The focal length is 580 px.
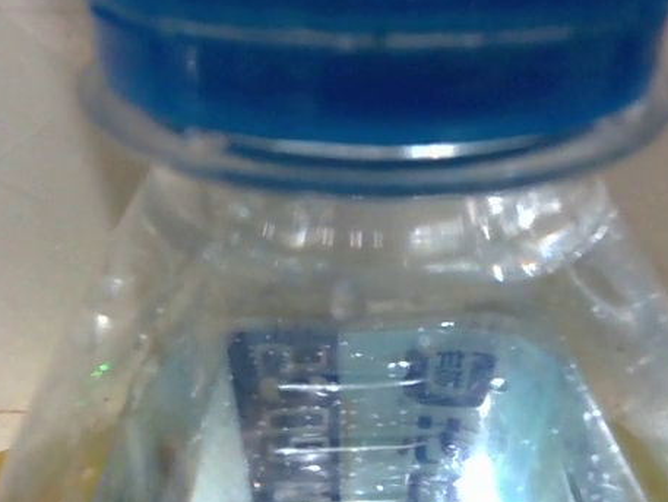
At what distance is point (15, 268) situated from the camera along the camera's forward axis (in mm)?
72

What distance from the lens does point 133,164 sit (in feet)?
0.22

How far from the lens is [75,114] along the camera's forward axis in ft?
0.20

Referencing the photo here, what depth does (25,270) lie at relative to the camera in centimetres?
7.3

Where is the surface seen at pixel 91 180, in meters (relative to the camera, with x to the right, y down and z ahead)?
(-0.028, -0.008, 0.066)

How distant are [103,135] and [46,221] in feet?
0.04

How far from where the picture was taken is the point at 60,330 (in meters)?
0.08

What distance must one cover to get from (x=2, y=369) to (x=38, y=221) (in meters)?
0.03

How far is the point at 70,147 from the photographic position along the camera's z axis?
2.51 inches

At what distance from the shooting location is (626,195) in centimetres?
7.4

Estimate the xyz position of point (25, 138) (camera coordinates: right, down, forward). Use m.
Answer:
(-0.033, -0.012, 0.063)

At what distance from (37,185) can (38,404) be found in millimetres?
37

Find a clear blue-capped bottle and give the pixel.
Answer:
(374,360)

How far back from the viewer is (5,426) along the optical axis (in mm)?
89
